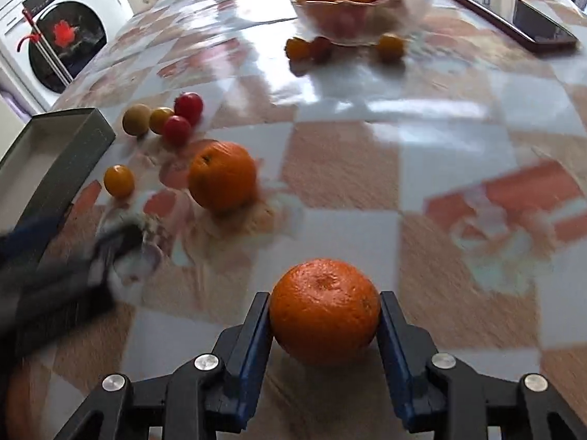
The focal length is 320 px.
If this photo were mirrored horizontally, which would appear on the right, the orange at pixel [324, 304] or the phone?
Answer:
the orange
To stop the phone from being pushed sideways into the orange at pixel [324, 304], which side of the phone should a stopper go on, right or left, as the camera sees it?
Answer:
left
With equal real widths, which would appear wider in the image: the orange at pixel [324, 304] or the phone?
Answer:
the orange
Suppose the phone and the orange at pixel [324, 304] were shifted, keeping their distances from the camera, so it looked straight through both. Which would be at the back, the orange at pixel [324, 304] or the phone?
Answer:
the phone
